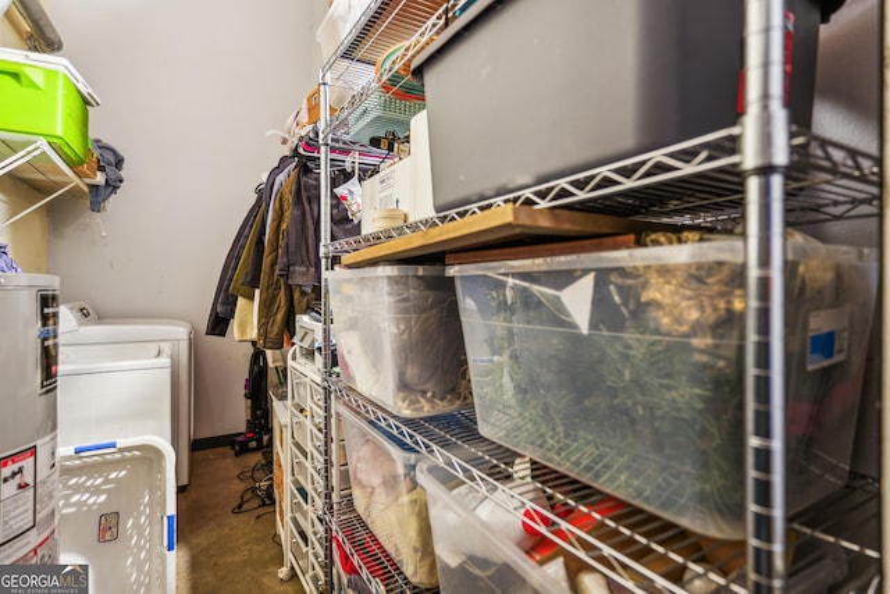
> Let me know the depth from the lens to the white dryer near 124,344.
approximately 249 cm
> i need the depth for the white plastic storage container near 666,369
approximately 81 cm
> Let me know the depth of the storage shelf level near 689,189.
approximately 95 cm
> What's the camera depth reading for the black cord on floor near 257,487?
approximately 271 cm
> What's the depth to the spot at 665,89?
approximately 78 cm
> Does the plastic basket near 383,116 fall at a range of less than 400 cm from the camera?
yes
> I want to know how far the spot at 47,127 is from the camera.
approximately 169 cm
